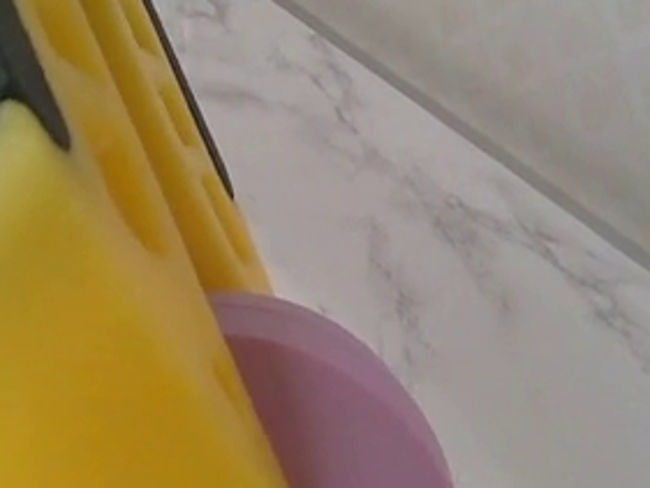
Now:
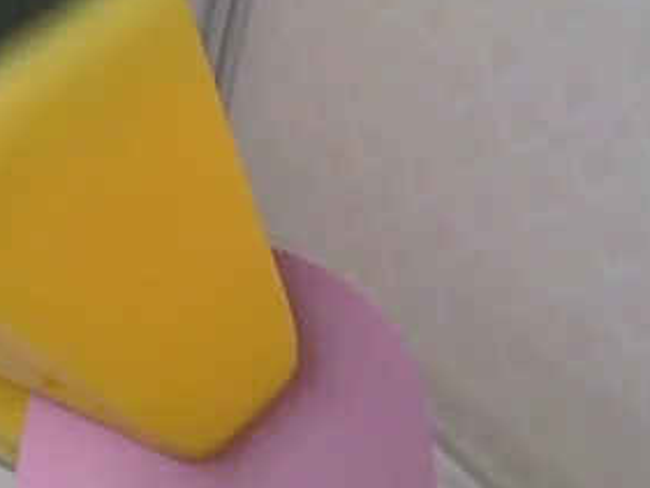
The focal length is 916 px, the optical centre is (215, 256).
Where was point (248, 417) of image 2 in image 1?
moved
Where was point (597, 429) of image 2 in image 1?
out of view
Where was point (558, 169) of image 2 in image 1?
out of view
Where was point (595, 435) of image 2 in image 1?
out of view
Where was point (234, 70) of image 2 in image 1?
out of view
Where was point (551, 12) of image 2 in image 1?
out of view
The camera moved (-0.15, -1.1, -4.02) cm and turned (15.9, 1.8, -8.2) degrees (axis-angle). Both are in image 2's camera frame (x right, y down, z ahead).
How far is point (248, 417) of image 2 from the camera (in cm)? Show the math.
In image 1: it moved, so can't triangulate
Estimated depth ≈ 8.5 cm
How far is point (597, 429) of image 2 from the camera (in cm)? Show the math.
In image 1: out of view, so can't triangulate
Estimated depth ≈ 57.2 cm
